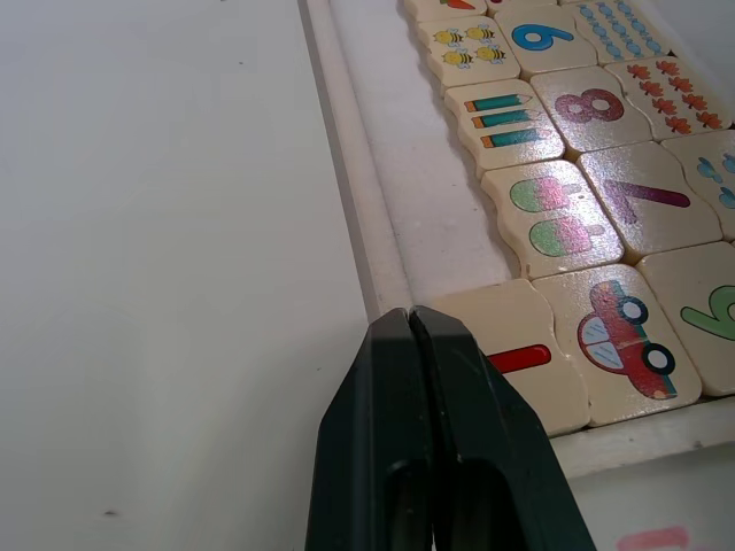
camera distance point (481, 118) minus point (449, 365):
63 millimetres
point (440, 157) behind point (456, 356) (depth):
56 millimetres
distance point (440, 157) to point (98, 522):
121 millimetres
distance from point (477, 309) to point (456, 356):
33 millimetres
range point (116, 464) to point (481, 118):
132 millimetres
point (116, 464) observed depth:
94 millimetres
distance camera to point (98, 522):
89 millimetres
